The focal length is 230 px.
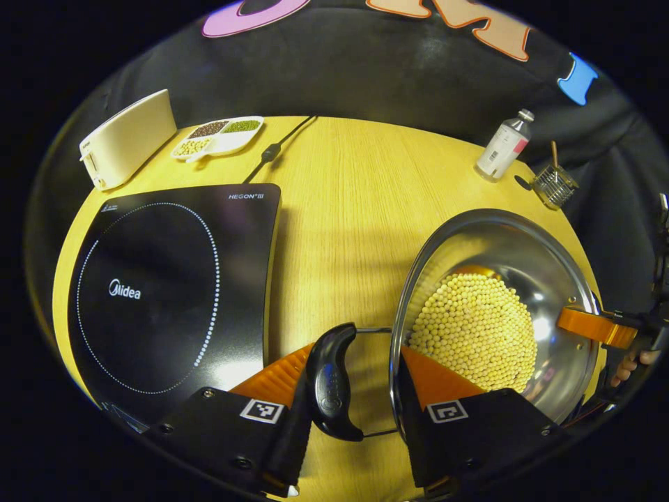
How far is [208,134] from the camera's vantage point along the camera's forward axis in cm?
30.4

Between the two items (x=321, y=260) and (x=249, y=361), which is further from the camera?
(x=321, y=260)

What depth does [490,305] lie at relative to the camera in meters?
0.179

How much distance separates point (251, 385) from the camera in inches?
3.27

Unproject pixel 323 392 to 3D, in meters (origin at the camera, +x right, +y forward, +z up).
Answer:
(-0.007, 0.088, -0.078)

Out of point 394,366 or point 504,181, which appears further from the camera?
point 504,181

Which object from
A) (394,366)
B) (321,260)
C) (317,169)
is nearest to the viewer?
(394,366)

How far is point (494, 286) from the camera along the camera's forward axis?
19.1cm

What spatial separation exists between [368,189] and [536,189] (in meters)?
0.430

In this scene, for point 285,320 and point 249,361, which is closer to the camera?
point 249,361

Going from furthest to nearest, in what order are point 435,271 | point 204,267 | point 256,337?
point 435,271 > point 204,267 > point 256,337

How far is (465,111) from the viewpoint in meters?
0.328

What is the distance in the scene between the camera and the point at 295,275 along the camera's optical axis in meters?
0.203

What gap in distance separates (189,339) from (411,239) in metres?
0.236

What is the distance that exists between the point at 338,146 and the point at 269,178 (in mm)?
135

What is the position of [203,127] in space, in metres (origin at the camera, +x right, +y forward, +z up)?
(-0.273, 0.324, 0.280)

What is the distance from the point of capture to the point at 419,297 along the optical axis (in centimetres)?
16.5

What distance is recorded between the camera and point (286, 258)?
0.694ft

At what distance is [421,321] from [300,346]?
4.11 inches

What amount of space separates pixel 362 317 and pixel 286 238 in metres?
0.115

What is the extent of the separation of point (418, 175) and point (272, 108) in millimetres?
344

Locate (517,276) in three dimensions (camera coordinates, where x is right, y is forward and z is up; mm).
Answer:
(203, 185, -32)

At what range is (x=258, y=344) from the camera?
0.123 m
